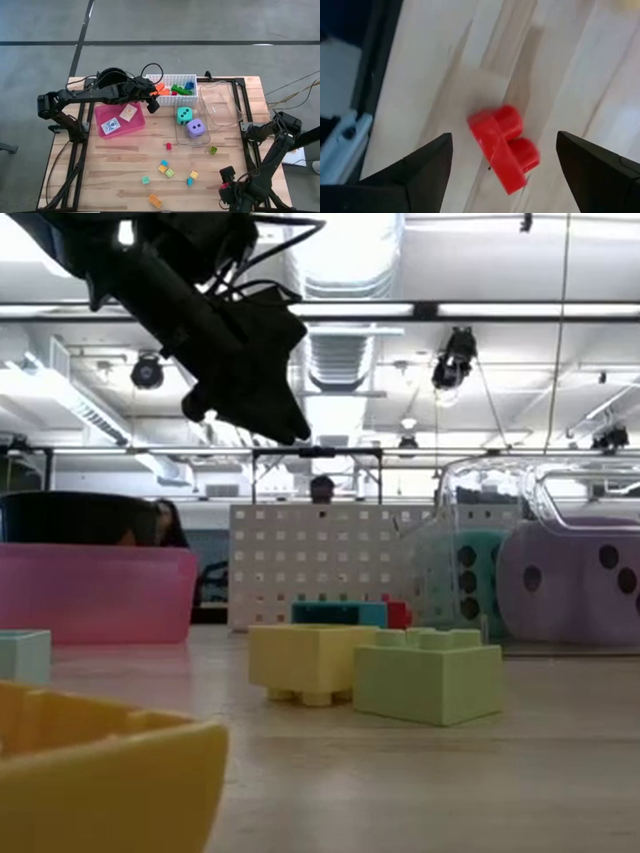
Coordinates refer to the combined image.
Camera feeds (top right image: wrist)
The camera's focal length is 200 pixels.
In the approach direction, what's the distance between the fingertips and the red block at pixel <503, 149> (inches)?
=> 1.2 in.
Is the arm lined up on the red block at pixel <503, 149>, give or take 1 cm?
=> No
